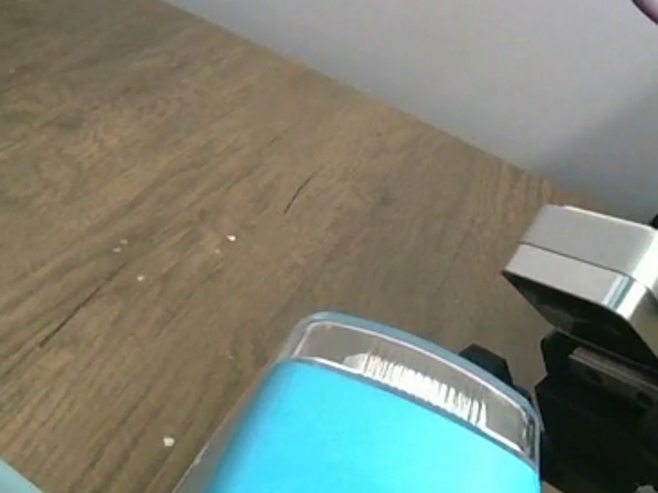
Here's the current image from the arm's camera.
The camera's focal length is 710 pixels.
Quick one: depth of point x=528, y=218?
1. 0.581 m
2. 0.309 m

1

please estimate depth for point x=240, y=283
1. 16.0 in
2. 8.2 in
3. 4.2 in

1

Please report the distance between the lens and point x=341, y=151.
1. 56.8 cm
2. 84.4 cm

1

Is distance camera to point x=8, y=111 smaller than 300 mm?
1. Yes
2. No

2

